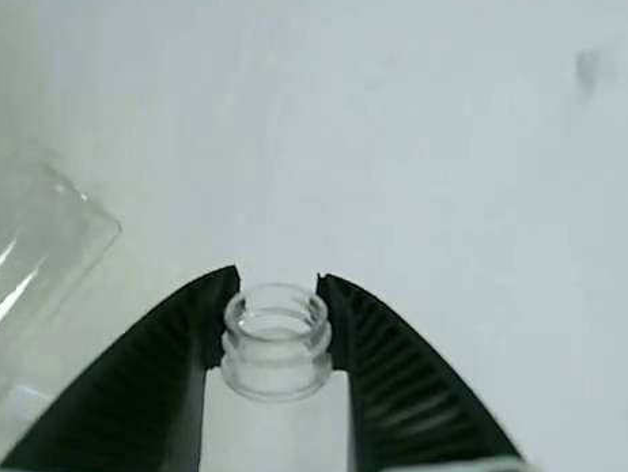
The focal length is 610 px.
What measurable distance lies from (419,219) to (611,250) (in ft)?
0.388

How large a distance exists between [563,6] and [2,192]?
0.995 ft

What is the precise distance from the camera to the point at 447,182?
12.23 inches

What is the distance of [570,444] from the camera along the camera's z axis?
1.044ft

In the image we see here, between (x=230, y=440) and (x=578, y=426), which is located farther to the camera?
(x=578, y=426)

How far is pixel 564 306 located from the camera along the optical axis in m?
0.326

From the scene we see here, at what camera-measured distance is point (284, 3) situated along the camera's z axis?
29.0 cm

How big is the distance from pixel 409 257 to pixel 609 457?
0.153 meters

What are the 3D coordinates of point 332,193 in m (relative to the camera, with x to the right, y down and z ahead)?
(0.009, -0.020, 0.290)

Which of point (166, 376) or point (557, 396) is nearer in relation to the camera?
point (166, 376)

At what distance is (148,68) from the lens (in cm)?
26.7

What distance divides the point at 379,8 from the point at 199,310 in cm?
23.2

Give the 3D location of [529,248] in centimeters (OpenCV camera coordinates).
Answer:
(11.3, 0.6, 32.3)

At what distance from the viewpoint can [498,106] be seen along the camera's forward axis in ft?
1.064

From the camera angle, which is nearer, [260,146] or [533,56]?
[260,146]

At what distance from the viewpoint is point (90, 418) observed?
0.300ft

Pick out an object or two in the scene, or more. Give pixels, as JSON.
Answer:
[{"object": "clear bottle", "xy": [275, 354]}]

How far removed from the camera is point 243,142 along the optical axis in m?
0.278
